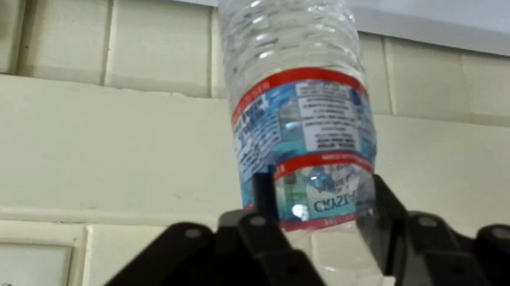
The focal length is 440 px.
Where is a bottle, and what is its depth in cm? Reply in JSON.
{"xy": [293, 70], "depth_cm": 16.3}
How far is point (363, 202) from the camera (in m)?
0.150
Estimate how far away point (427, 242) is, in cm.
11.4
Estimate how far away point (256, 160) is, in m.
0.163
